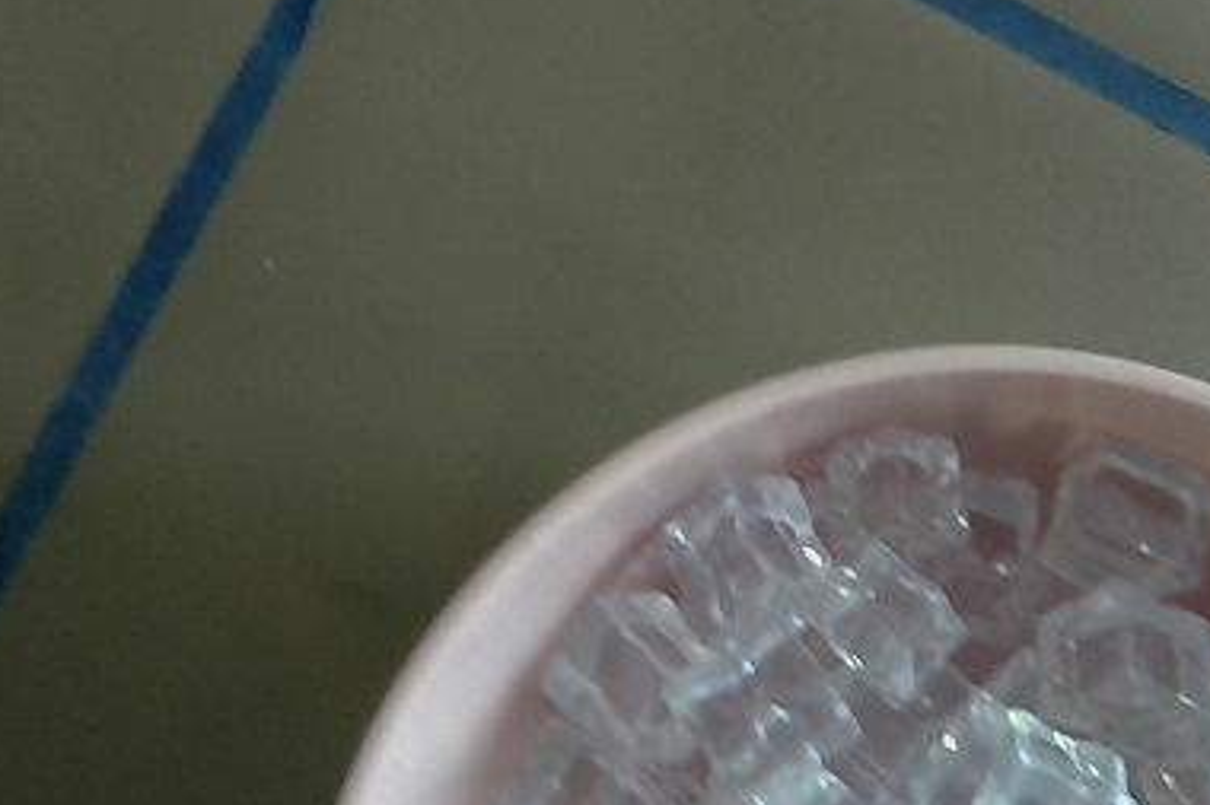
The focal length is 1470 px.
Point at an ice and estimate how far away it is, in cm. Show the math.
Pixel: (1135, 513)
Edges: (1054, 508), (1205, 529)
Apparent size = sqrt((1205 - 1054)**2 + (529 - 508)**2) = 152 px
Actual size ~ 2.7 cm
Distance = focal length * actual size / apparent size = 1470 * 2.7 / 152 = 26.1 cm
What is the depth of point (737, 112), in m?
0.325
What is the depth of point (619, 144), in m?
0.324
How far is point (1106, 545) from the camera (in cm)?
26.6
